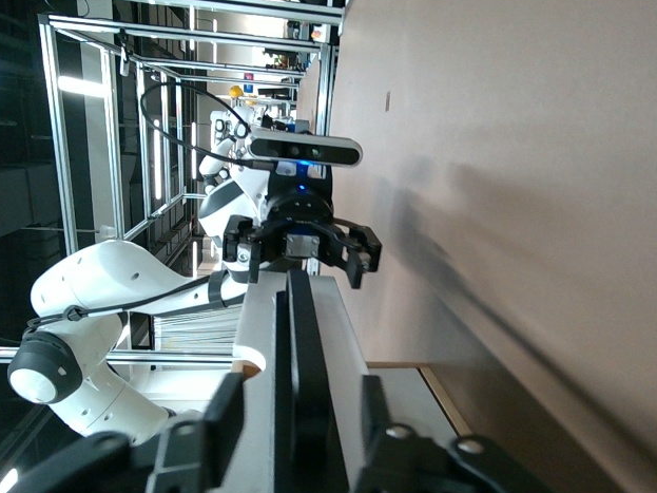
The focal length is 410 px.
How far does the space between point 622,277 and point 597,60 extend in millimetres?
117

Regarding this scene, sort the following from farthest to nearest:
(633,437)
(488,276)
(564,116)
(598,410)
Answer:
(488,276) > (564,116) > (598,410) > (633,437)

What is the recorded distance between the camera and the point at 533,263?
265mm

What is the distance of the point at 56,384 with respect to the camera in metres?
0.552

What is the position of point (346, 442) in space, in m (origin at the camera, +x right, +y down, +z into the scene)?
(0.008, 0.085, 0.176)

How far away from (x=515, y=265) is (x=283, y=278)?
0.182m

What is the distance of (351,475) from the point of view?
0.161 meters

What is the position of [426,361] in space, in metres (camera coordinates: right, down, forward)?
(0.106, 0.124, 0.439)

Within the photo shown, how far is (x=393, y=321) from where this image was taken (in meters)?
0.561

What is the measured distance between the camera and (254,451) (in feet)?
0.586

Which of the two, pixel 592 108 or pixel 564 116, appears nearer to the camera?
pixel 592 108

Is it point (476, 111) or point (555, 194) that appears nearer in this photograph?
point (555, 194)

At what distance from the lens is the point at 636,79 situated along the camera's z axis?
193 mm

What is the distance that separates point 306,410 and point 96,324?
547mm

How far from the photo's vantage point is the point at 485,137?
33.1 centimetres

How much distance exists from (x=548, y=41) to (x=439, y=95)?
0.180 meters

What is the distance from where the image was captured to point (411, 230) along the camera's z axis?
1.645 ft

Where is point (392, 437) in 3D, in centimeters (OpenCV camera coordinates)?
(1.8, 5.3, 11.3)

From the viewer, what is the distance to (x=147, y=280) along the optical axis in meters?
0.539

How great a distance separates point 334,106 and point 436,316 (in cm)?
96.1

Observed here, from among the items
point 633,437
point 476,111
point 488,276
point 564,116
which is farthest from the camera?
point 476,111

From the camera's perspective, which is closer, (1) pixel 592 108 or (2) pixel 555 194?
(1) pixel 592 108

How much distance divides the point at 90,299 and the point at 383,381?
1.291 feet
